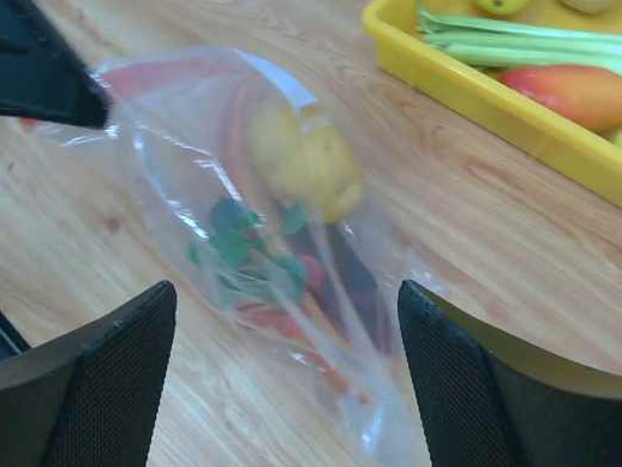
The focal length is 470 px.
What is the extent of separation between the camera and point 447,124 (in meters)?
0.426

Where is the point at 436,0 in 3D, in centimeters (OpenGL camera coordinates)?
(12.5, 23.2, -46.5)

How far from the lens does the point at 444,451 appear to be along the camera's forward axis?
0.109 metres

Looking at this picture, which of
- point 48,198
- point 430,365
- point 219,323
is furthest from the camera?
point 48,198

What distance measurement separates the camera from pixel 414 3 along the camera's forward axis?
44.3 centimetres

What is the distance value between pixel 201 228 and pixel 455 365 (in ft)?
1.049

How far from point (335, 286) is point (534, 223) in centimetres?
17.1

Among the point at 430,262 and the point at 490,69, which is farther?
the point at 490,69

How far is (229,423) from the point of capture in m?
0.336

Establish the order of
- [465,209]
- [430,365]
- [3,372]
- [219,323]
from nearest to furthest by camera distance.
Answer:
1. [3,372]
2. [430,365]
3. [219,323]
4. [465,209]

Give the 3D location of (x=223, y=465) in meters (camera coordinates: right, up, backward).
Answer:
(-0.062, -0.164, -0.325)

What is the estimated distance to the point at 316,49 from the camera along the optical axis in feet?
1.537

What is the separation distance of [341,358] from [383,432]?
5.9 cm

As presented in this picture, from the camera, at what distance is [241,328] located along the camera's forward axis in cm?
36.2

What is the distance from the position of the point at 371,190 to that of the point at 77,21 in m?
0.388

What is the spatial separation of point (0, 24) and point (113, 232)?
10.85 inches

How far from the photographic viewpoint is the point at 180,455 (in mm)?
329

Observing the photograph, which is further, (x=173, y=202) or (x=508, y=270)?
(x=173, y=202)

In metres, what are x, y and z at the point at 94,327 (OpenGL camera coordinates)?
(-0.048, -0.021, -0.102)

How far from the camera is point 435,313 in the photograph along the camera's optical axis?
11.5cm

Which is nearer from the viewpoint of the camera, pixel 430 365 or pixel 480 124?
pixel 430 365

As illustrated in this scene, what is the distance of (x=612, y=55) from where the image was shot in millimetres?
401

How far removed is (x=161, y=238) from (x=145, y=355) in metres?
0.294
